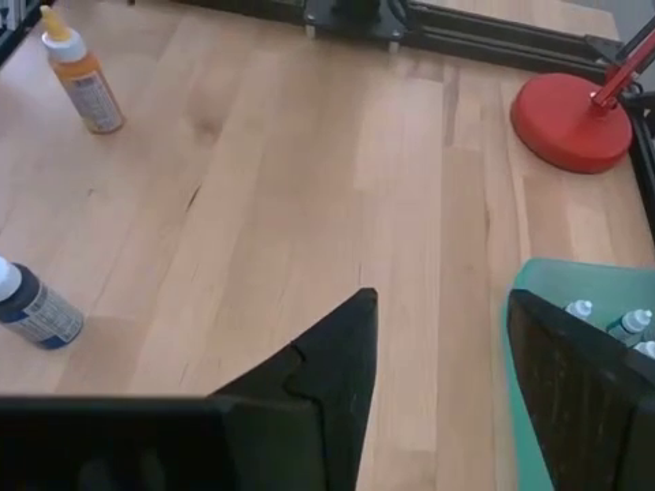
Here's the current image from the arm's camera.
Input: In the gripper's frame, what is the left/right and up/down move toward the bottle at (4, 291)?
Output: Shift 24.4 centimeters to the left and 6.2 centimeters down.
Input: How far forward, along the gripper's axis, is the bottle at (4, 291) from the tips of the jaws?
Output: Something like 14.0 centimeters.
